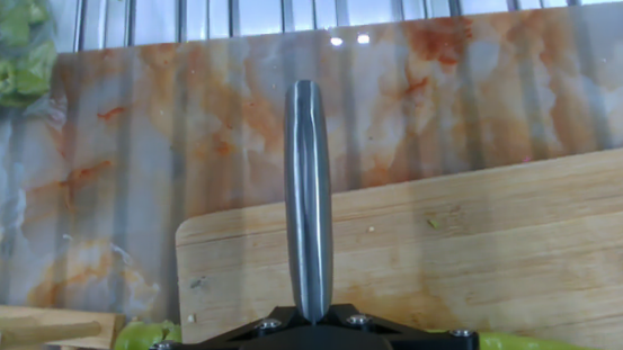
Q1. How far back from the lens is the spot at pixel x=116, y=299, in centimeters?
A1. about 33.6 cm

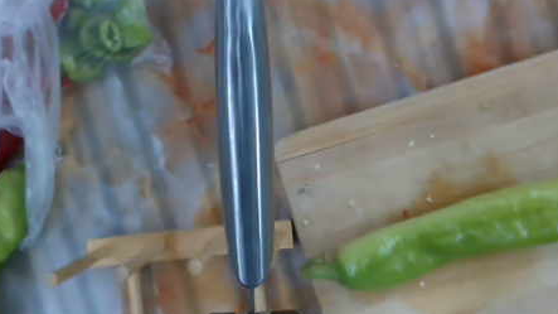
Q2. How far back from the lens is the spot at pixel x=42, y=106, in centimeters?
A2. about 37.6 cm

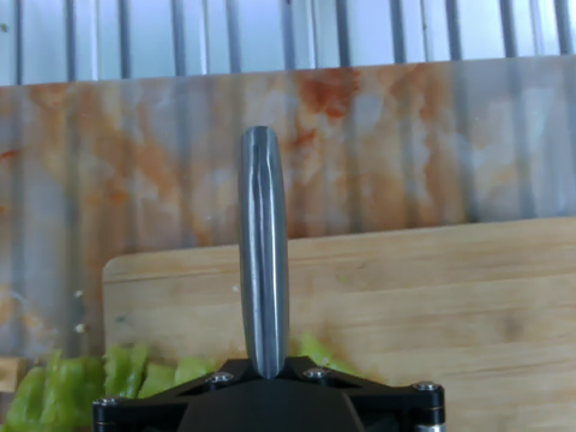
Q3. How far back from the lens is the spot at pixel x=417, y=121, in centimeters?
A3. about 39.8 cm

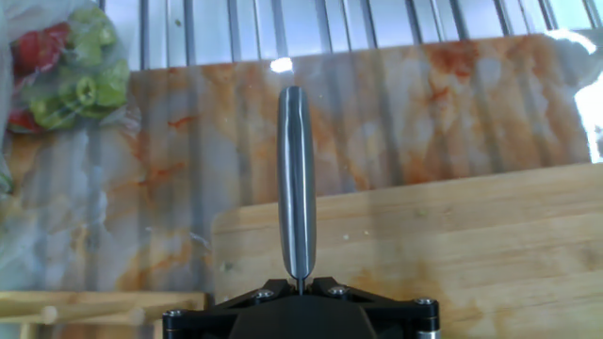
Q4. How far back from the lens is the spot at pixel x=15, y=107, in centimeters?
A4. about 32.3 cm

